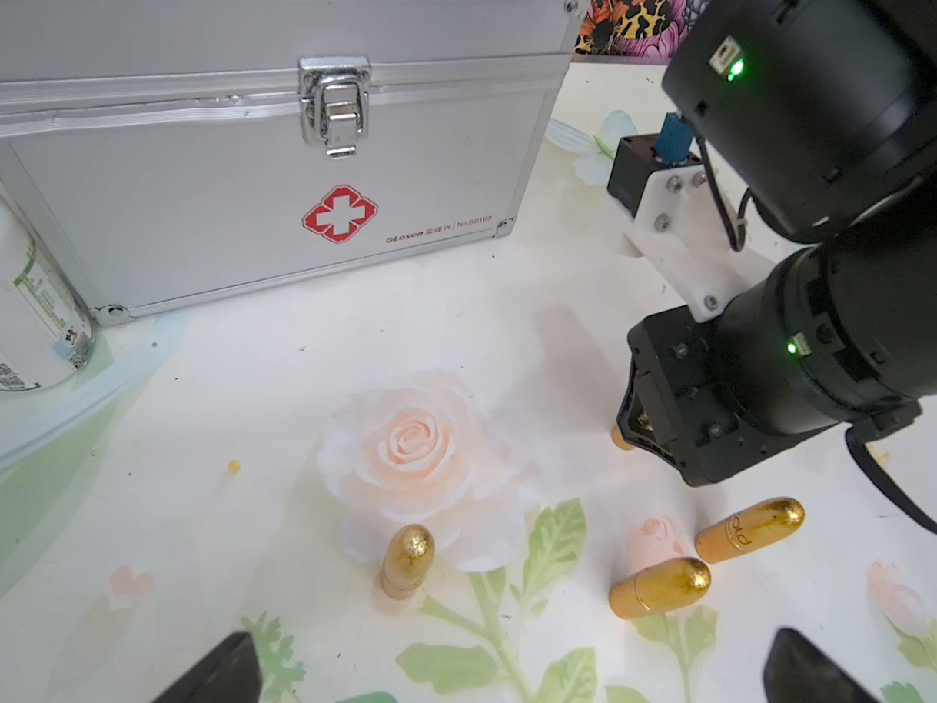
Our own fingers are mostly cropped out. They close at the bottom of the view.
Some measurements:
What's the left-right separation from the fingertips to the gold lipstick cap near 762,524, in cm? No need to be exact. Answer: right by 12
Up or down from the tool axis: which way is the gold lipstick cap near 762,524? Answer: down
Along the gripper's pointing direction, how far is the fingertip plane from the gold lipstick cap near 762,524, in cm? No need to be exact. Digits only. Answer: 13
